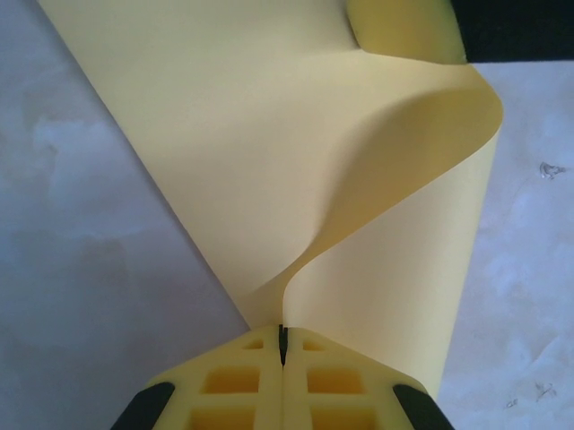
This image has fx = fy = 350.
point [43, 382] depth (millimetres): 83
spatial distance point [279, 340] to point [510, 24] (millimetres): 77
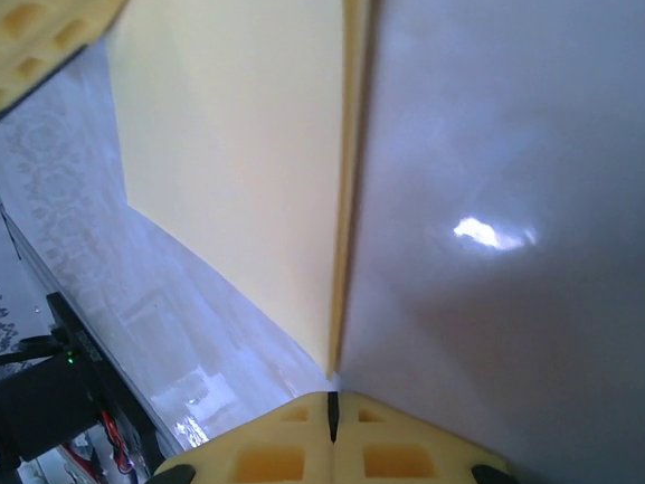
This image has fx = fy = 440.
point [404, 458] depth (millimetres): 71
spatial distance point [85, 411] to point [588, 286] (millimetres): 360
